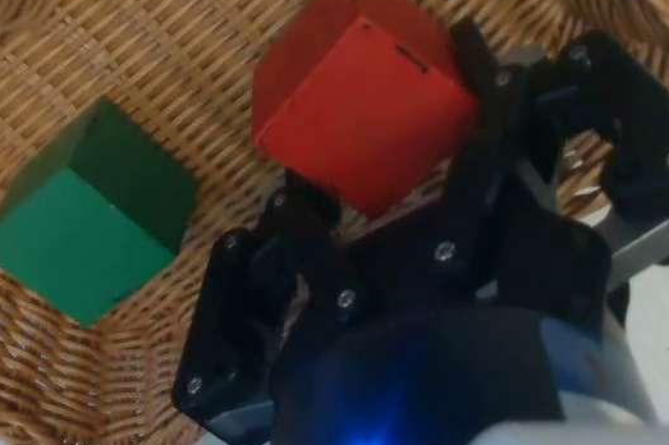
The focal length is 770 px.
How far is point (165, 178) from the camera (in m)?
0.287
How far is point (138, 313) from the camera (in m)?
0.348
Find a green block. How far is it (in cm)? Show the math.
Pixel: (92, 219)
Endpoints: (30, 288), (159, 146)
Apparent size = √((159 − 30)² + (288 − 146)²) = 192 px
Real size ≈ 6.9 cm
Depth = focal length × real size / apparent size = 770 × 6.9 / 192 = 27.7 cm
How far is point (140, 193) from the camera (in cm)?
26.7
